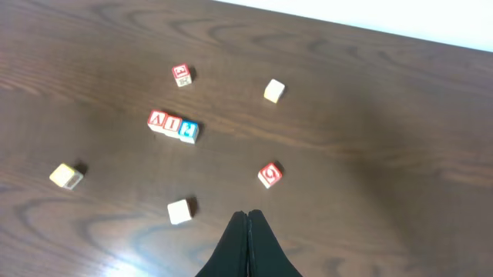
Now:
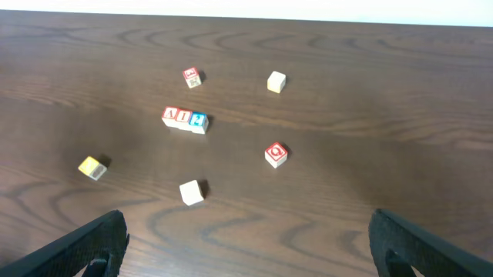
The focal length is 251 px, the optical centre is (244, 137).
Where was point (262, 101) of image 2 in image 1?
[257, 111]
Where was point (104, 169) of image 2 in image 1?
[80, 177]
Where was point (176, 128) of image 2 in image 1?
[163, 133]
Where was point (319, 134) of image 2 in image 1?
[313, 153]
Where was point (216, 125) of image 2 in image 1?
[207, 134]
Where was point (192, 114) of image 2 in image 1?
[181, 122]
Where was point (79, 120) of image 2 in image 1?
[48, 114]
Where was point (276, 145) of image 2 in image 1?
[271, 165]
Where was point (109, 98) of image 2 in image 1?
[84, 89]
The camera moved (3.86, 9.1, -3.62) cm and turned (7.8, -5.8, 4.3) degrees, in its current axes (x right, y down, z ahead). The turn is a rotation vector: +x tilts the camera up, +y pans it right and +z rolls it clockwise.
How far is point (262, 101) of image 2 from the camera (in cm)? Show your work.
Same point in image 1: (257, 111)
Lens distortion: small
With the camera's turn undone = (257, 111) rotated by (-7.8, 5.8, -4.3) degrees = (282, 143)
Shift in y = 143 - 101 = 42 px
Pixels from centre = 143 - 137 = 6 px
Depth = (focal length · move down - pixels from centre · move ahead) / shift = (251 · 9.1 - 6 · (-3.62)) / 42 = (2284.1 - (-21.72)) / 42 = 2305.82 / 42 = 54.9 cm
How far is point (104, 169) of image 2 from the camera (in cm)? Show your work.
Same point in image 1: (80, 177)
Lens distortion: small
With the camera's turn undone = (80, 177) rotated by (-7.8, 5.8, -4.3) degrees = (114, 221)
Shift in y = 221 - 169 = 52 px
Pixels from centre = 221 - 137 = 84 px
Depth = (focal length · move down - pixels from centre · move ahead) / shift = (251 · 9.1 - 84 · (-3.62)) / 52 = (2284.1 - (-304.08)) / 52 = 2588.18 / 52 = 49.8 cm
